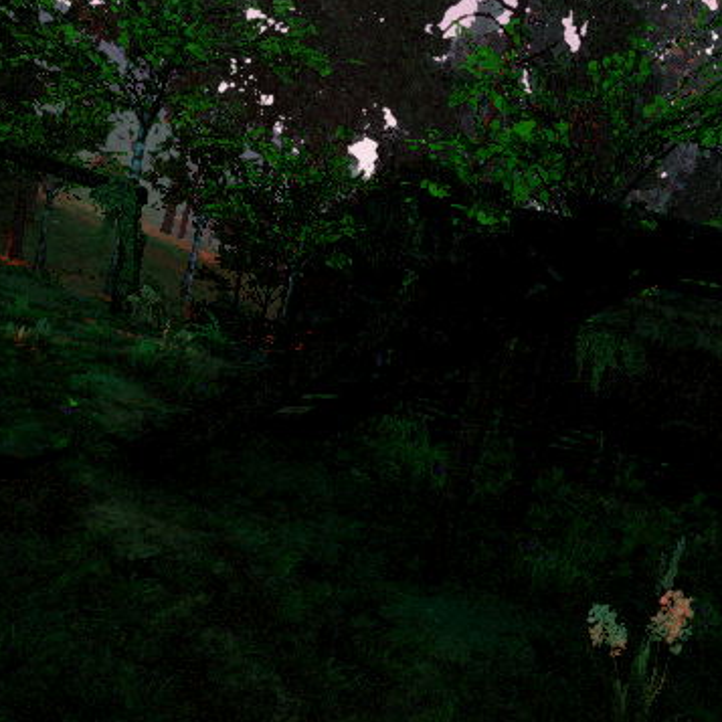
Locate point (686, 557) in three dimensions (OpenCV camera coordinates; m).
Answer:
(2.76, 1.67, 4.96)

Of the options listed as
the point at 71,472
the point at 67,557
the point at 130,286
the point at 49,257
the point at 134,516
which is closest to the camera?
the point at 67,557

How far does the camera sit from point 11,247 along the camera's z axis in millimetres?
36381

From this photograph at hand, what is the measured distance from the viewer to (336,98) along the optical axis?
65189mm

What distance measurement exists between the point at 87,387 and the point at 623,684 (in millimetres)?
6336

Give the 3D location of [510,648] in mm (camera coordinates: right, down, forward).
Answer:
(745, 1444, 3003)

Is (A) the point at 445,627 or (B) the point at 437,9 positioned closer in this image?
(A) the point at 445,627

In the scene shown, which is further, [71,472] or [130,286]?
[130,286]

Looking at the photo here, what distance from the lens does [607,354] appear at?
19.7 meters

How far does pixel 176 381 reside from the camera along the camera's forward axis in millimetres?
8529

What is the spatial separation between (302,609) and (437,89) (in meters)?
67.4

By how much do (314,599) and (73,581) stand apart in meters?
1.03

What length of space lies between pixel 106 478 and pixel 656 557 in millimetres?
4104

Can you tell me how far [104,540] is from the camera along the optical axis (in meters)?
3.39

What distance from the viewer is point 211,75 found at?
5417 cm

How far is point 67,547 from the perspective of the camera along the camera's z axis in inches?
128

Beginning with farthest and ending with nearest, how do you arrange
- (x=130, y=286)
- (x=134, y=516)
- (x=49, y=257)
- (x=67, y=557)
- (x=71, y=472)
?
(x=49, y=257) → (x=130, y=286) → (x=71, y=472) → (x=134, y=516) → (x=67, y=557)

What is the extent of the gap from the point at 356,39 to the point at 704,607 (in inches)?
2648

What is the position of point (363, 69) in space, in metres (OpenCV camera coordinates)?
(0.81, -24.81, 61.18)

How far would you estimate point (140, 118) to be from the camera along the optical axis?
27.6m

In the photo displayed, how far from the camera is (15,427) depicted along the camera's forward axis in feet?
17.6

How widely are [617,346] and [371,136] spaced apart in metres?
55.1

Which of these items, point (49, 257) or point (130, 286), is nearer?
point (130, 286)
